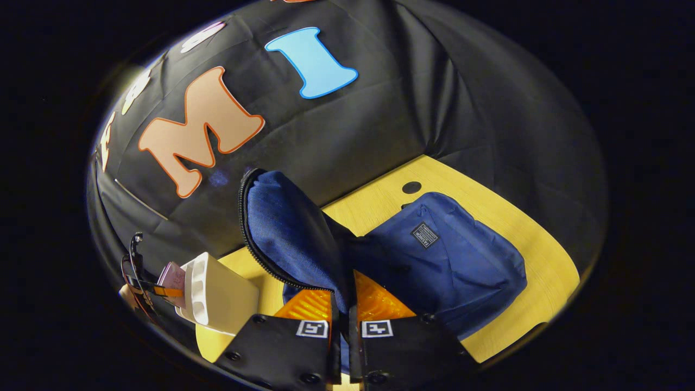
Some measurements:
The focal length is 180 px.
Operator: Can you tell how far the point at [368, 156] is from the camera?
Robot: 477 millimetres
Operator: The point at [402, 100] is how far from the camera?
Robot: 389 millimetres
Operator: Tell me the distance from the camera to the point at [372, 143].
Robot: 455 millimetres
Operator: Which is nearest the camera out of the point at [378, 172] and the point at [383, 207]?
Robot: the point at [383, 207]
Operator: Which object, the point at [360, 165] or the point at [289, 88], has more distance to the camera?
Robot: the point at [360, 165]
